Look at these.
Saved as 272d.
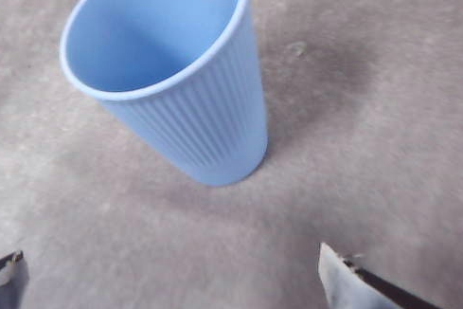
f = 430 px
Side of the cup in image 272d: left.
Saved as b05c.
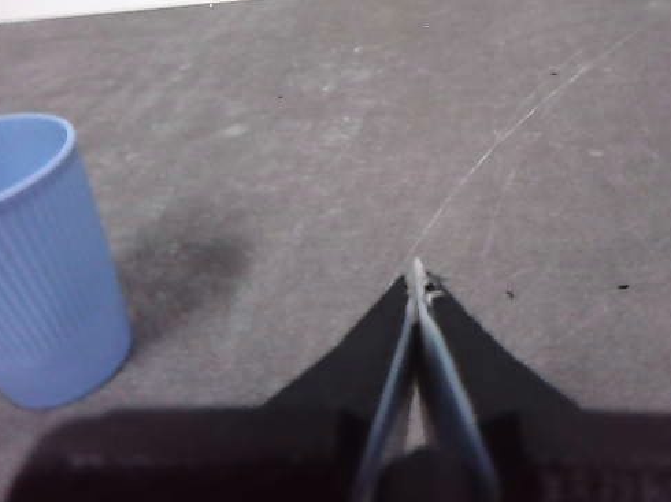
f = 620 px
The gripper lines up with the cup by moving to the left.
